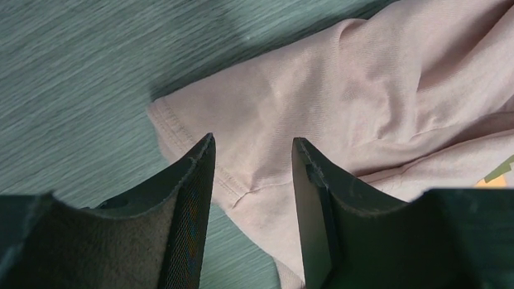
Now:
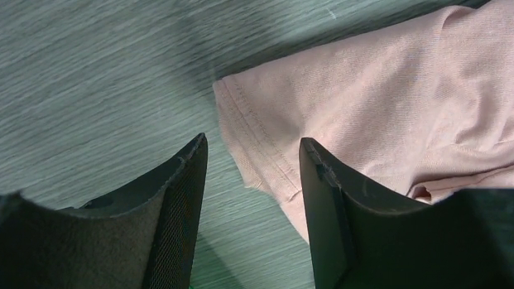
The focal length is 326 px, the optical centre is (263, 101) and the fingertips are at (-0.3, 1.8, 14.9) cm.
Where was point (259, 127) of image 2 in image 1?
[190, 141]
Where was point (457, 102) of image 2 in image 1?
[366, 101]
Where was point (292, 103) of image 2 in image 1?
[217, 117]
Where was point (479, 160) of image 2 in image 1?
[402, 151]
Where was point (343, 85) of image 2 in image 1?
[261, 97]
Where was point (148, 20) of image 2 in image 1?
[81, 55]
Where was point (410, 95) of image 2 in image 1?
[319, 100]
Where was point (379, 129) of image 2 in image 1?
[299, 133]
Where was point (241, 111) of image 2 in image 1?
[172, 128]
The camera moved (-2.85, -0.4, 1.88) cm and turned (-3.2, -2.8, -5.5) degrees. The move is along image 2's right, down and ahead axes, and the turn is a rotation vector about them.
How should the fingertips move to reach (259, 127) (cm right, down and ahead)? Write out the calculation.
In image 1: (190, 141)
Lens distortion: small
Corrected for the turn = (190, 141) rotated by (3.2, 2.8, 5.5) degrees = (204, 116)
Disparity in x = 204 - 259 = -55 px
Pixels from centre = 204 - 263 = -59 px
Depth = (focal length · move right - pixels from centre · move ahead) / disparity = (326 · (-2.85) - (-59) · 1.88) / (-55) = (-929.1 - (-110.92)) / (-55) = -818.18 / (-55) = 14.9 cm
Right of the camera = (x - centre x) · depth / focal length = (259 - 263) · 14.9 / 326 = -0.2 cm
Down from the camera = (y - centre y) · depth / focal length = (127 - 101) · 14.9 / 326 = 1.2 cm
From the fingertips = (right, down, depth) - fingertips = (-0.2, 1.2, 14.9) - (-0.3, 1.8, 14.9) = (0.1, -0.6, 0.0) cm
Between the fingers? yes
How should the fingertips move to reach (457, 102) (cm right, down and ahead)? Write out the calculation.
In image 1: (366, 101)
Lens distortion: small
Corrected for the turn = (366, 101) rotated by (3.2, 2.8, 5.5) degrees = (384, 93)
Disparity in x = 384 - 457 = -73 px
Pixels from centre = 384 - 263 = 121 px
Depth = (focal length · move right - pixels from centre · move ahead) / disparity = (326 · (-2.85) - 121 · 1.88) / (-73) = (-929.1 - 227.48) / (-73) = -1156.58 / (-73) = 15.8 cm
Right of the camera = (x - centre x) · depth / focal length = (457 - 263) · 15.8 / 326 = 9.4 cm
Down from the camera = (y - centre y) · depth / focal length = (102 - 101) · 15.8 / 326 = 0.0 cm
From the fingertips = (right, down, depth) - fingertips = (9.4, 0.0, 15.8) - (-0.3, 1.8, 14.9) = (9.7, -1.8, 0.9) cm
Between the fingers? no
